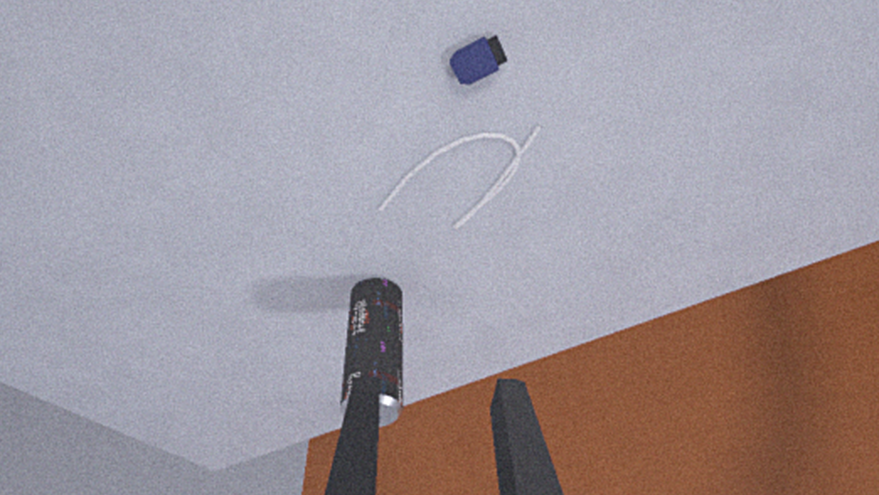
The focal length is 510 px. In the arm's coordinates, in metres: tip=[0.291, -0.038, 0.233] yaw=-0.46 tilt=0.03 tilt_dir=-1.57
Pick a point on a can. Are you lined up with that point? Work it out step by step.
Can: pixel (376, 344)
Spot straight below the gripper: (416, 4)
Gap right in the picture ≈ -0.027 m
Gap up in the picture ≈ -0.260 m
Picture right, in the arm's axes = (cos(yaw), sin(yaw)) = (cos(-0.46), sin(-0.46)) = (0.896, -0.444)
Picture up, in the arm's axes = (-sin(yaw), cos(yaw)) = (0.444, 0.896)
Move = gap right × picture right + gap up × picture up = -0.027 × (0.896, -0.444) + (-0.260) × (0.444, 0.896) = (-0.140, -0.221) m
New position = tip + move = (0.291, -0.038) + (-0.140, -0.221) = (0.151, -0.259) m
Distance to move = √((-0.140)² + (-0.221)²) = 0.262 m
Lined up (within 0.02 m)? 0.262 ≥ 0.02, so no
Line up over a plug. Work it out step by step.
Plug: pixel (477, 59)
Spot straight below the gripper: (416, 4)
Gap right in the picture ≈ 0.041 m
Gap up in the picture ≈ -0.031 m
Picture right, in the arm's axes = (cos(yaw), sin(yaw)) = (cos(-0.46), sin(-0.46)) = (0.896, -0.444)
Picture up, in the arm's axes = (-sin(yaw), cos(yaw)) = (0.444, 0.896)
Move = gap right × picture right + gap up × picture up = 0.041 × (0.896, -0.444) + (-0.031) × (0.444, 0.896) = (0.023, -0.046) m
New position = tip + move = (0.291, -0.038) + (0.023, -0.046) = (0.314, -0.084) m
Distance to move = √(0.023² + (-0.046)²) = 0.051 m
Lined up already (within 0.02 m)? 0.051 ≥ 0.02, so no
